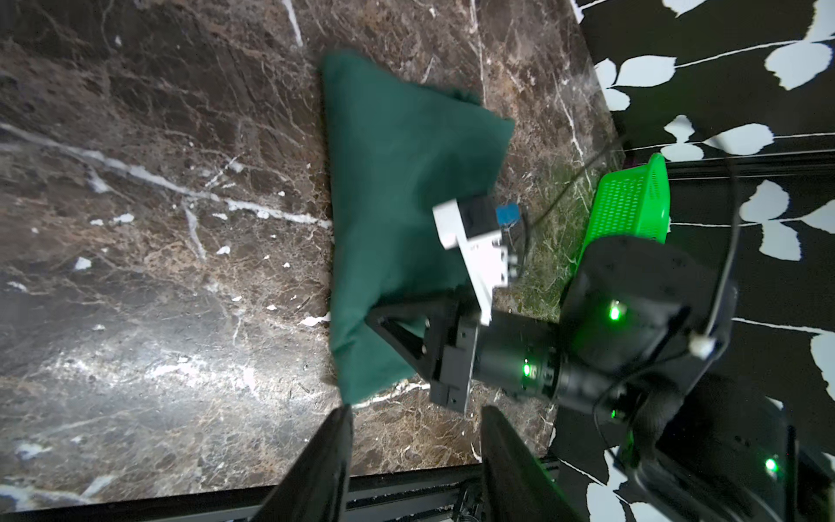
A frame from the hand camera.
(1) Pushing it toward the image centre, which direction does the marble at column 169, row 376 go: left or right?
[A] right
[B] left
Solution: A
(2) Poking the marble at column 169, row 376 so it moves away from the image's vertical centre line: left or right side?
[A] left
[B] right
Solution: B
